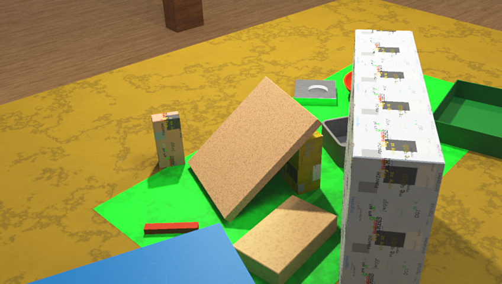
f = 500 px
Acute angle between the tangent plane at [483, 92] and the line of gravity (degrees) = 0
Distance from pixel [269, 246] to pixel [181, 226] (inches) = 4
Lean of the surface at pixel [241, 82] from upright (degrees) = 90
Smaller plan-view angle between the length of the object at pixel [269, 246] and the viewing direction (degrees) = 41
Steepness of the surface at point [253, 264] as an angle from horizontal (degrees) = 90
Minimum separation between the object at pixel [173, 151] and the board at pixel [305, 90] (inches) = 9
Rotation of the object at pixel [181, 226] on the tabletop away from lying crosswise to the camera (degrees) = 0
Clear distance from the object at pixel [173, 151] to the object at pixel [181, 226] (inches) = 5
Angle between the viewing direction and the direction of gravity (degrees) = 58
